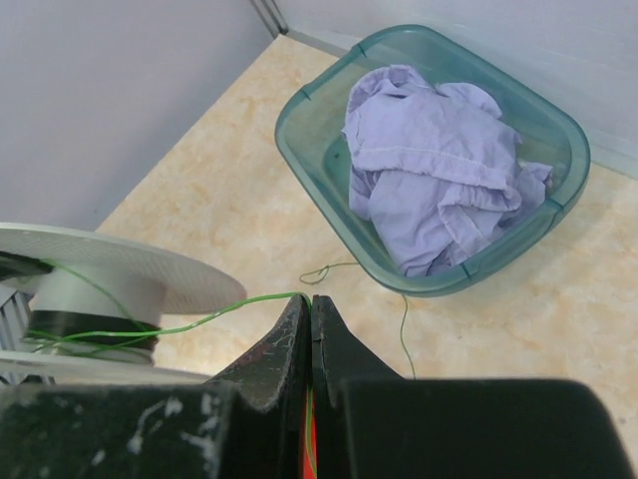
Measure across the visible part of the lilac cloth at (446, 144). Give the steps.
Real span ≈ 20.2 cm
Edge pixels: (359, 215), (496, 105)
Span in pixels = √((496 − 359)² + (215 − 105)²) = 176 px
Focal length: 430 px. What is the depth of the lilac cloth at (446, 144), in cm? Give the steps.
Depth = focal length × real span / span in pixels = 430 × 20.2 / 176 = 49.4 cm
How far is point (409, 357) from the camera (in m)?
0.462
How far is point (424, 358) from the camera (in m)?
0.456
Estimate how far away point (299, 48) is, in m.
0.790
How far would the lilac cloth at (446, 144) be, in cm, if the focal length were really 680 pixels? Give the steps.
Depth = focal length × real span / span in pixels = 680 × 20.2 / 176 = 78.0 cm
